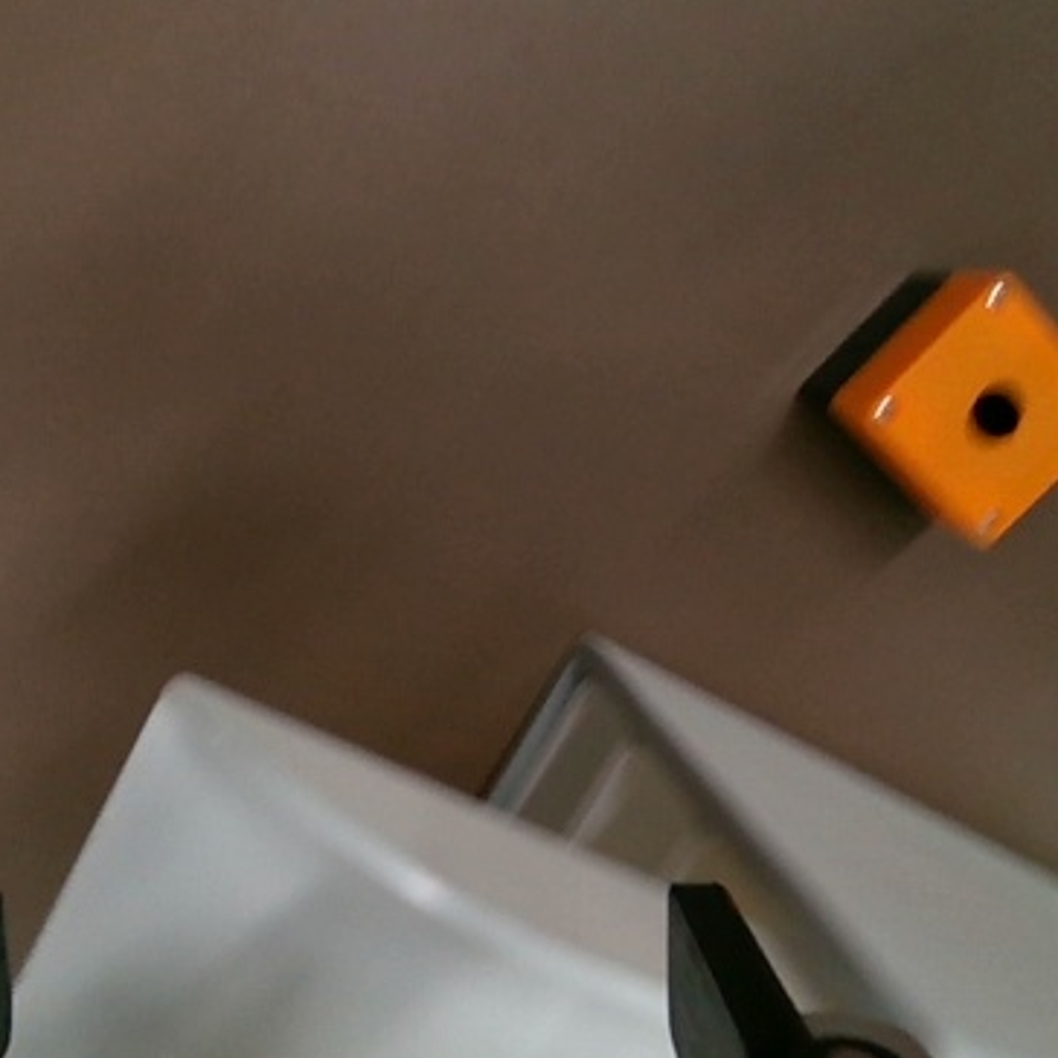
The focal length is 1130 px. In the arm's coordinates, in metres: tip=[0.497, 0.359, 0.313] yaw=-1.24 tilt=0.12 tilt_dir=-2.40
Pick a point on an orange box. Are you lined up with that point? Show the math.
Orange box: pixel (978, 405)
Where the gripper would land: (341, 469)
Gap right in the image ≈ 0.246 m
Gap up in the image ≈ 0.029 m
Image right, in the arm's axes = (cos(yaw), sin(yaw)) = (cos(-1.24), sin(-1.24)) = (0.325, -0.946)
Image up, in the arm's axes = (-sin(yaw), cos(yaw)) = (0.946, 0.325)
Move = gap right × image right + gap up × image up = 0.246 × (0.325, -0.946) + 0.029 × (0.946, 0.325) = (0.107, -0.223) m
Goal = tip + move = (0.497, 0.359) + (0.107, -0.223) = (0.604, 0.136) m
Distance to move = √(0.107² + (-0.223)²) = 0.247 m
Lined up (within 0.02 m)? 0.247 ≥ 0.02, so no
